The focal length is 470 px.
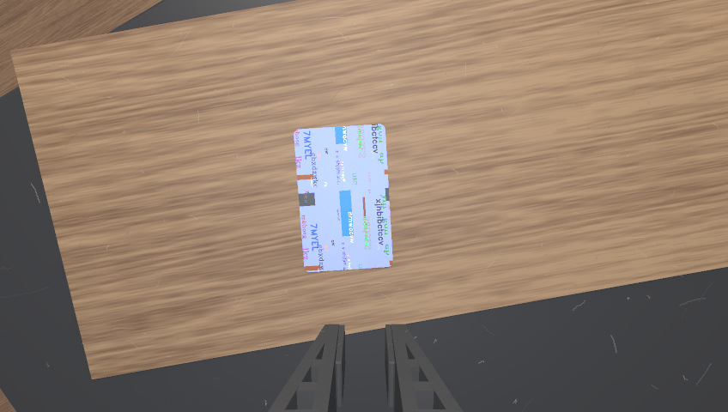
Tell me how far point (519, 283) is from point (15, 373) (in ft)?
1.036

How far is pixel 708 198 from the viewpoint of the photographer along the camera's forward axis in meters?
0.284

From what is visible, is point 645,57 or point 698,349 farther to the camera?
point 698,349

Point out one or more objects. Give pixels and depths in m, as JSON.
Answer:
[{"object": "card", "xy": [343, 197], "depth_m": 0.278}]

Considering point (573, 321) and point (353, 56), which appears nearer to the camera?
point (353, 56)

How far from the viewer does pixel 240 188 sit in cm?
27.7

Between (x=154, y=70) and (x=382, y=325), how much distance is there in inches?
7.98

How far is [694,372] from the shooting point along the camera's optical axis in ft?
0.973

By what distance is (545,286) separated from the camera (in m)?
0.287

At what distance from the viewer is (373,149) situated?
0.276m

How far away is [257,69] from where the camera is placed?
10.65 inches

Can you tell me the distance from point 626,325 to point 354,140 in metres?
0.206

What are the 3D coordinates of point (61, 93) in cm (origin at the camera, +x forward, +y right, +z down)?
(27.0, -17.5, -6.5)

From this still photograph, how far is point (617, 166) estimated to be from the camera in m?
0.281

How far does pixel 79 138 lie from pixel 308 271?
0.509 ft

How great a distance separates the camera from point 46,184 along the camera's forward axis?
275 mm

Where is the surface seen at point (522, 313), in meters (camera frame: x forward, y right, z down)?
(0.290, 0.099, 0.067)
